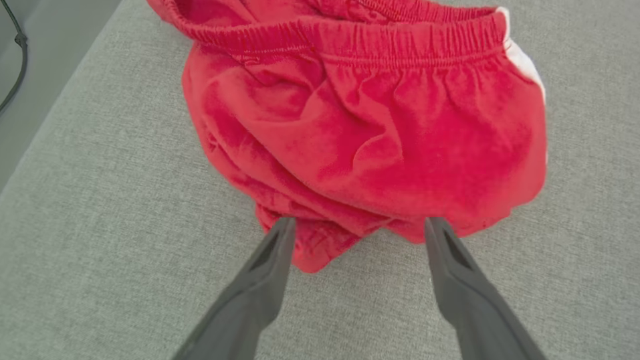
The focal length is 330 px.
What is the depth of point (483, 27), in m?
0.14
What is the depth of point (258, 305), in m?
0.08
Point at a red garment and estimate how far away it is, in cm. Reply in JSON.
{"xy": [362, 87], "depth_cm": 13.8}
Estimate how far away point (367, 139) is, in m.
0.13
